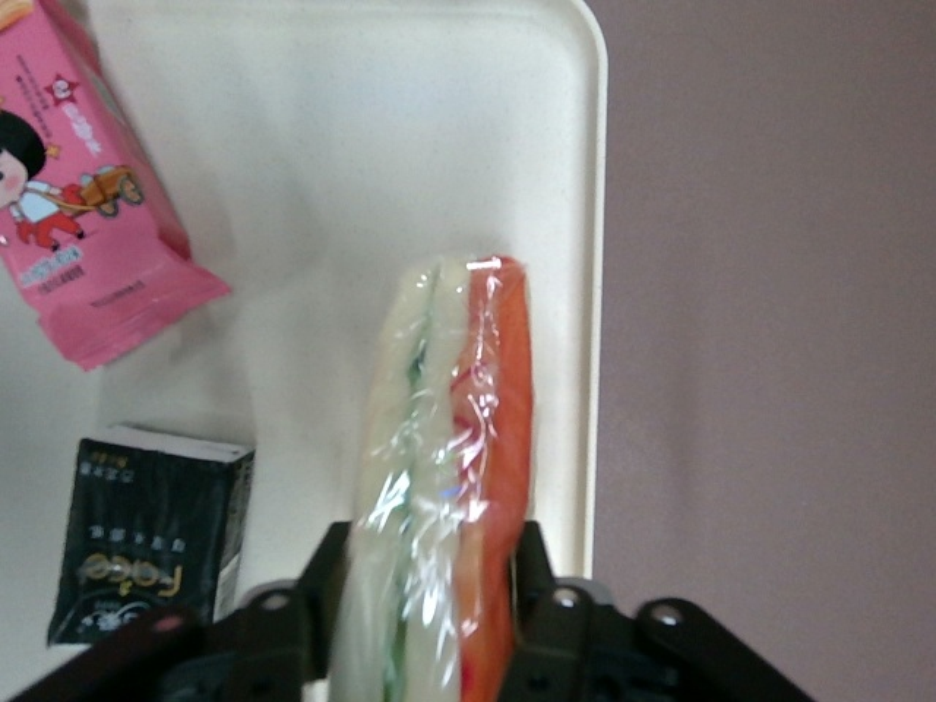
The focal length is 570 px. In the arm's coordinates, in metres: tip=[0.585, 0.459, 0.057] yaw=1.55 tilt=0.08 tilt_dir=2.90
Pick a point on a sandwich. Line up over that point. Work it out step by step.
Sandwich: at (446, 470)
Going straight down, the gripper lands at: (439, 545)
Gap right in the image ~ 0.004 m
Gap up in the image ~ 0.023 m
Image right, in the arm's axes = (cos(yaw), sin(yaw)) = (cos(1.55), sin(1.55)) = (0.021, 1.000)
Image up, in the arm's axes = (-sin(yaw), cos(yaw)) = (-1.000, 0.021)
Move = gap right * image right + gap up * image up = 0.004 * (0.021, 1.000) + 0.023 * (-1.000, 0.021) = (-0.023, 0.004) m
New position = tip + move = (0.585, 0.459) + (-0.023, 0.004) = (0.562, 0.463) m
Length of the move = sqrt((-0.023)**2 + 0.004**2) = 0.023 m
Lined up to begin with (within 0.02 m)? 0.023 >= 0.02, so no
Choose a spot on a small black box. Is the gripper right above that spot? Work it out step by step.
Small black box: at (145, 536)
Going straight down, the gripper lands at: (439, 545)
Gap right in the image ~ -0.099 m
Gap up in the image ~ -0.008 m
Image right, in the arm's axes = (cos(yaw), sin(yaw)) = (cos(1.55), sin(1.55)) = (0.021, 1.000)
Image up, in the arm's axes = (-sin(yaw), cos(yaw)) = (-1.000, 0.021)
Move = gap right * image right + gap up * image up = -0.099 * (0.021, 1.000) + (-0.008) * (-1.000, 0.021) = (0.006, -0.099) m
New position = tip + move = (0.585, 0.459) + (0.006, -0.099) = (0.591, 0.360) m
Length of the move = sqrt(0.006**2 + (-0.099)**2) = 0.099 m
Lined up (within 0.02 m)? 0.099 >= 0.02, so no
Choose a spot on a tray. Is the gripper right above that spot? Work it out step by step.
Tray: at (364, 160)
Going straight down, the gripper lands at: (439, 545)
Gap right in the image ~ -0.029 m
Gap up in the image ~ 0.123 m
Image right, in the arm's axes = (cos(yaw), sin(yaw)) = (cos(1.55), sin(1.55)) = (0.021, 1.000)
Image up, in the arm's axes = (-sin(yaw), cos(yaw)) = (-1.000, 0.021)
Move = gap right * image right + gap up * image up = -0.029 * (0.021, 1.000) + 0.123 * (-1.000, 0.021) = (-0.124, -0.026) m
New position = tip + move = (0.585, 0.459) + (-0.124, -0.026) = (0.461, 0.433) m
Length of the move = sqrt((-0.124)**2 + (-0.026)**2) = 0.127 m
Lined up (within 0.02 m)? 0.127 >= 0.02, so no
